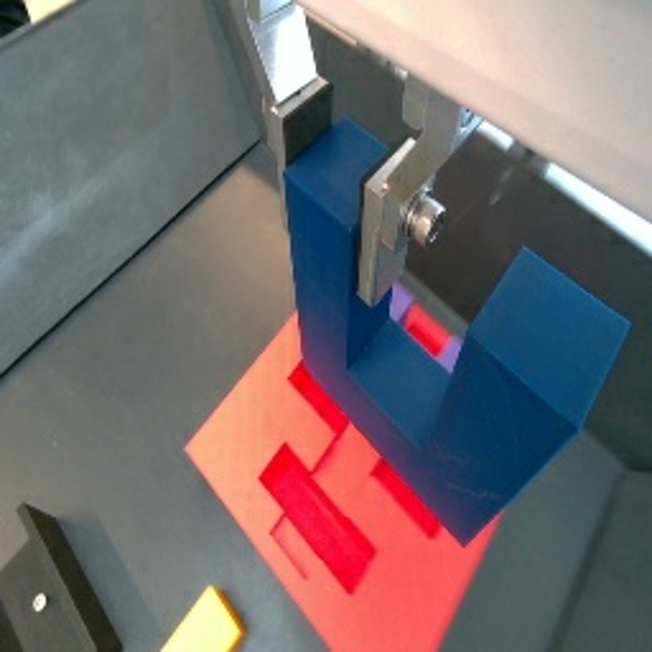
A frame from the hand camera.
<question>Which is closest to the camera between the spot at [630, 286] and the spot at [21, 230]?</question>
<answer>spot at [630, 286]</answer>
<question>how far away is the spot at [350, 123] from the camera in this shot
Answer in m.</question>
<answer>0.136</answer>
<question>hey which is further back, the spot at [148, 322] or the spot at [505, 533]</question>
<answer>spot at [148, 322]</answer>
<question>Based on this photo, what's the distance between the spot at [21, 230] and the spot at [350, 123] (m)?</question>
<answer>0.456</answer>
